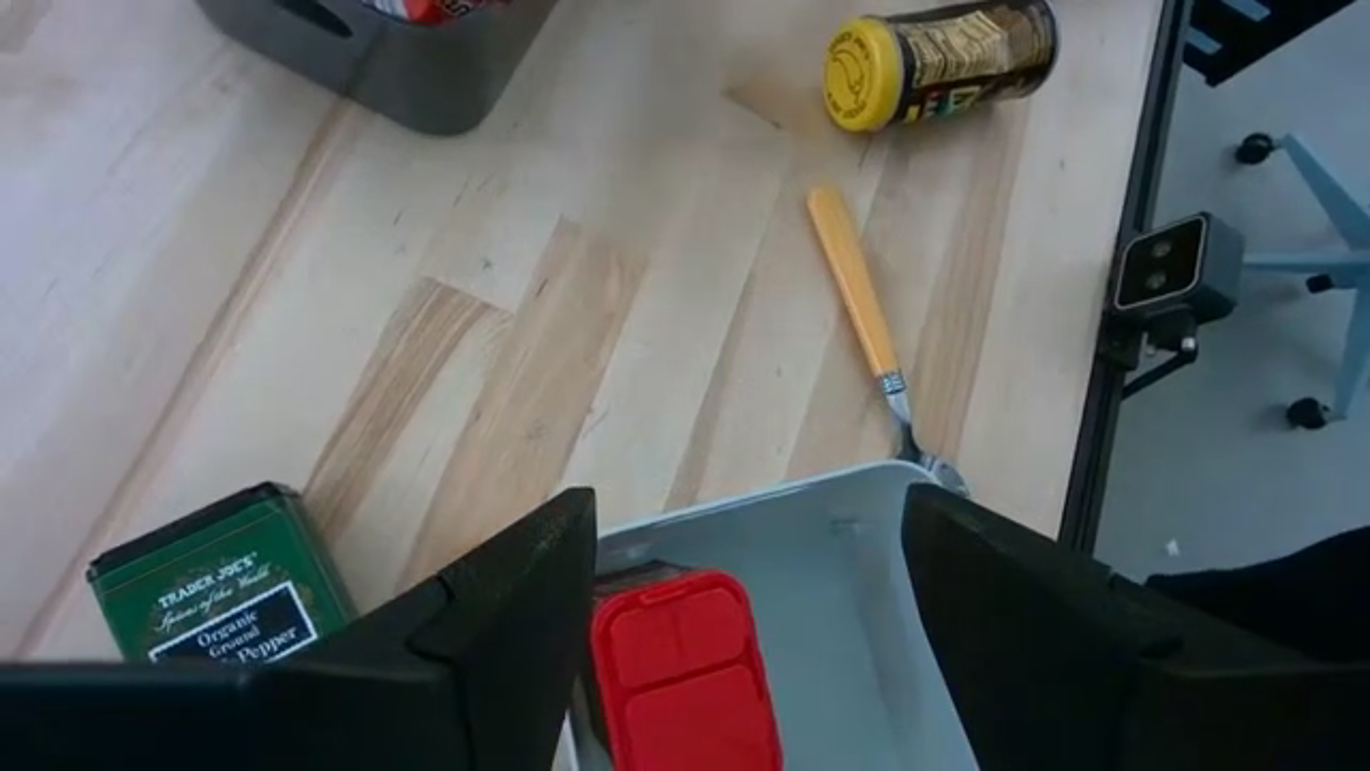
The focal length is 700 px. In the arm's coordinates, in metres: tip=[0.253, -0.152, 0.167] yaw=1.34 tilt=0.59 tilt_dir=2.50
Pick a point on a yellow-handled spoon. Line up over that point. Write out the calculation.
Yellow-handled spoon: at (829, 215)
Where the gripper would land: (600, 519)
Offset right in the picture ~ 0.105 m
Offset up in the picture ~ 0.143 m
Picture right, in the arm's axes = (cos(yaw), sin(yaw)) = (cos(1.34), sin(1.34)) = (0.229, 0.973)
Picture up, in the arm's axes = (-sin(yaw), cos(yaw)) = (-0.973, 0.229)
Move = offset right * picture right + offset up * picture up = 0.105 * (0.229, 0.973) + 0.143 * (-0.973, 0.229) = (-0.115, 0.135) m
Goal = tip + move = (0.253, -0.152) + (-0.115, 0.135) = (0.138, -0.017) m
Length of the move = sqrt((-0.115)**2 + 0.135**2) = 0.177 m
Lined up already (within 0.02 m)? 0.177 >= 0.02, so no
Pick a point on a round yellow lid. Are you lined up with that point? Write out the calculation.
Round yellow lid: at (863, 65)
Where the gripper would land: (600, 519)
Offset right in the picture ~ 0.109 m
Offset up in the picture ~ 0.201 m
Picture right, in the arm's axes = (cos(yaw), sin(yaw)) = (cos(1.34), sin(1.34)) = (0.229, 0.973)
Picture up, in the arm's axes = (-sin(yaw), cos(yaw)) = (-0.973, 0.229)
Move = offset right * picture right + offset up * picture up = 0.109 * (0.229, 0.973) + 0.201 * (-0.973, 0.229) = (-0.171, 0.152) m
Goal = tip + move = (0.253, -0.152) + (-0.171, 0.152) = (0.082, 0.000) m
Length of the move = sqrt((-0.171)**2 + 0.152**2) = 0.229 m
Lined up (within 0.02 m)? 0.229 >= 0.02, so no
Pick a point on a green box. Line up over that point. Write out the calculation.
Green box: at (221, 590)
Where the gripper would land: (600, 519)
Offset right in the picture ~ -0.124 m
Offset up in the picture ~ -0.023 m
Picture right, in the arm's axes = (cos(yaw), sin(yaw)) = (cos(1.34), sin(1.34)) = (0.229, 0.973)
Picture up, in the arm's axes = (-sin(yaw), cos(yaw)) = (-0.973, 0.229)
Move = offset right * picture right + offset up * picture up = -0.124 * (0.229, 0.973) + (-0.023) * (-0.973, 0.229) = (-0.006, -0.126) m
Goal = tip + move = (0.253, -0.152) + (-0.006, -0.126) = (0.247, -0.278) m
Length of the move = sqrt((-0.006)**2 + (-0.126)**2) = 0.126 m
Lined up already (within 0.02 m)? 0.126 >= 0.02, so no
